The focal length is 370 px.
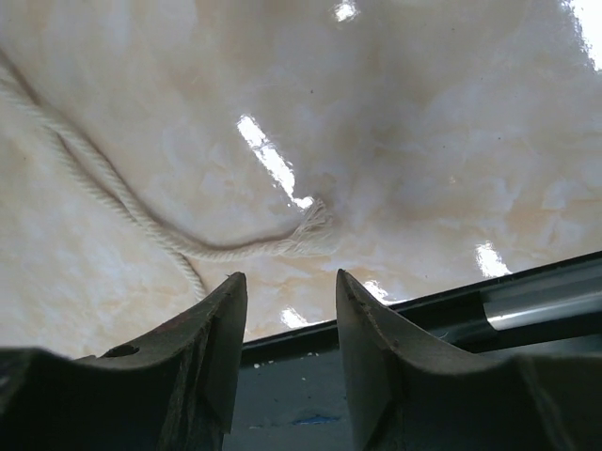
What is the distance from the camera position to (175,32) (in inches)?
5.38

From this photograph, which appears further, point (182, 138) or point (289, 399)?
point (289, 399)

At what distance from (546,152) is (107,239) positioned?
8.84 inches

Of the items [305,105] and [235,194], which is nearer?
[305,105]

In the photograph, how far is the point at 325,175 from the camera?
153mm

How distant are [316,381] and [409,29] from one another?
0.206 metres

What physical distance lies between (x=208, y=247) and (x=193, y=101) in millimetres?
80

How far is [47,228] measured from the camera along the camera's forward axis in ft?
0.765

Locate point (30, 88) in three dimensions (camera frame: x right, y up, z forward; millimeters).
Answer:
(-128, 66, 172)

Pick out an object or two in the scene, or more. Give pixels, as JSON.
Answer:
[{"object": "rail", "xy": [423, 319]}]

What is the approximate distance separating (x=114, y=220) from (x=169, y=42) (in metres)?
0.112

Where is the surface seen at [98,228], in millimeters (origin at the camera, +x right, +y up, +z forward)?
(-121, 0, 218)

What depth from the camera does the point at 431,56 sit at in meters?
0.117

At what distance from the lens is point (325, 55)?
4.97 inches

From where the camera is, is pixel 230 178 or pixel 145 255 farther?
pixel 145 255

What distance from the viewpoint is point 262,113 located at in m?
0.145

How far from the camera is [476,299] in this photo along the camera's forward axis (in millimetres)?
171

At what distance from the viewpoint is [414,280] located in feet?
0.563
